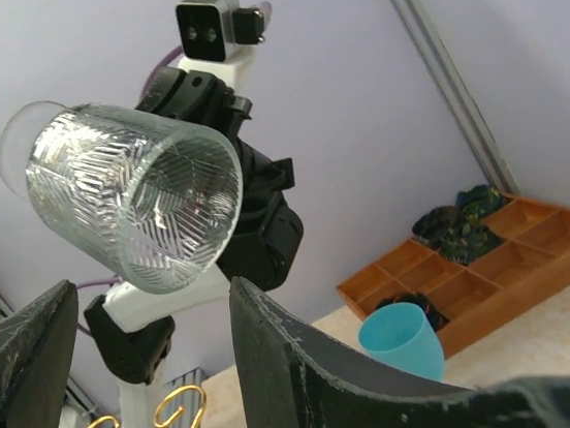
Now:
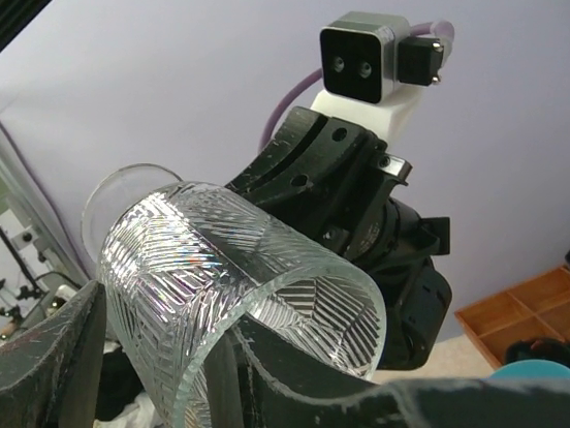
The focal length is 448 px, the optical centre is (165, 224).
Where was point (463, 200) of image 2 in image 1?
[333, 189]
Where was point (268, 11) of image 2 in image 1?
[158, 28]
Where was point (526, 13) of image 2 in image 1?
[362, 34]
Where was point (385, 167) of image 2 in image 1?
moved
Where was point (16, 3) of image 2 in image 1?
out of view
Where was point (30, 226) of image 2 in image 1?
out of view
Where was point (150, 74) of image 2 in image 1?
[50, 87]
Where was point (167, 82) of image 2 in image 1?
[68, 94]
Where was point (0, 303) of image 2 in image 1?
out of view
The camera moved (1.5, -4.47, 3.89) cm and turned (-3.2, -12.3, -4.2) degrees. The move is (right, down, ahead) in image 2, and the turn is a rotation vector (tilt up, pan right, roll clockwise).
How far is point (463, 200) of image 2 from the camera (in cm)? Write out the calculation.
In image 1: (333, 189)
Lens distortion: small
Corrected for the turn = (333, 189) rotated by (3.2, 12.3, 4.2) degrees = (459, 176)
Disparity in y = 176 - 200 = -24 px
Pixels from centre = 176 - 224 = -48 px
Depth = (focal length * move down - pixels from centre * move ahead) / disparity = (448 * (-4.47) - (-48) * 3.89) / (-24) = (-2002.56 - (-186.72)) / (-24) = -1815.84 / (-24) = 75.7 cm
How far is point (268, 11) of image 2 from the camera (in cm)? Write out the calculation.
In image 1: (158, 28)
Lens distortion: small
Corrected for the turn = (158, 28) rotated by (3.2, 12.3, 4.2) degrees = (273, -4)
Disparity in y = -4 - 11 = -15 px
Pixels from centre = -4 - 224 = -228 px
Depth = (focal length * move down - pixels from centre * move ahead) / disparity = (448 * (-4.47) - (-228) * 3.89) / (-15) = (-2002.56 - (-886.92)) / (-15) = -1115.64 / (-15) = 74.4 cm
